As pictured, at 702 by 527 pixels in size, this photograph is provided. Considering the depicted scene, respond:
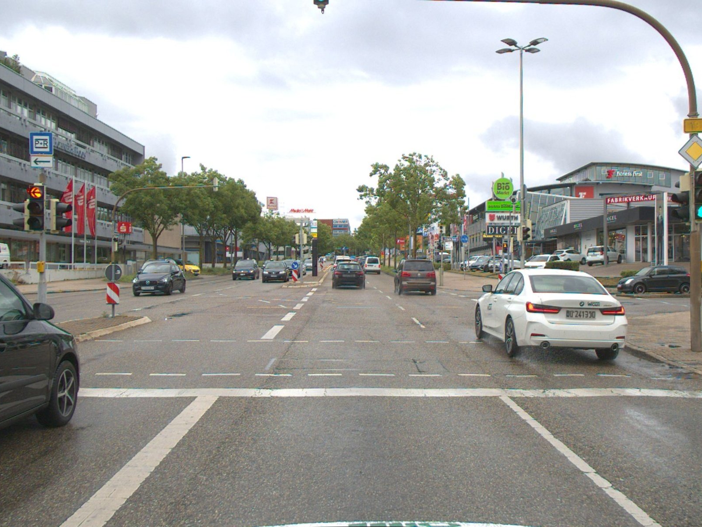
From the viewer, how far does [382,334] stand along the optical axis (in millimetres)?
14682

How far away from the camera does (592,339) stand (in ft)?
34.6

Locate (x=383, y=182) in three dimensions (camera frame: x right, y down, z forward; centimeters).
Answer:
(265, -636, 5785)

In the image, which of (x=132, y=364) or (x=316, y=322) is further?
(x=316, y=322)

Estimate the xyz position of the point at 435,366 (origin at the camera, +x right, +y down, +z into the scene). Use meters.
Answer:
(1.26, 1.45, 10.48)

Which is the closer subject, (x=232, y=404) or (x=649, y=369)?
(x=232, y=404)

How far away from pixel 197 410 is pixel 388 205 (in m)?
63.9

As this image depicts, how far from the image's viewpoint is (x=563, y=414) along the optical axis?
23.6 feet

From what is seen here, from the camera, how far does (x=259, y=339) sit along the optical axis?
13.4m

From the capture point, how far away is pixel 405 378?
9.13 metres

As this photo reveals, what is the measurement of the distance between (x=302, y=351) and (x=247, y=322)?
18.4 ft

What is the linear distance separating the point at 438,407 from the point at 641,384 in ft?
10.7

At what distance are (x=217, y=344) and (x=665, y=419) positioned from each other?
26.3ft

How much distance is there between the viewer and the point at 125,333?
14.4m

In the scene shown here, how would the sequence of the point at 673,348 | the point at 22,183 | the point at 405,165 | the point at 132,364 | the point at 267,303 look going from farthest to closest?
the point at 22,183
the point at 405,165
the point at 267,303
the point at 673,348
the point at 132,364

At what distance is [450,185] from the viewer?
56920mm

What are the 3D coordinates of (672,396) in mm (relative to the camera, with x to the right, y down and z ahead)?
(3748, 1481, 8192)

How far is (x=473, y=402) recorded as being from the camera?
774 centimetres

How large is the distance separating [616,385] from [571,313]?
204 cm

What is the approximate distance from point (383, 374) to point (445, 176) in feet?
164

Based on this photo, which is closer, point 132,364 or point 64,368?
point 64,368

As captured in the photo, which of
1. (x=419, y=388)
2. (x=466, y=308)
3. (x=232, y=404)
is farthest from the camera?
(x=466, y=308)

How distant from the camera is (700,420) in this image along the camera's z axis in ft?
22.9
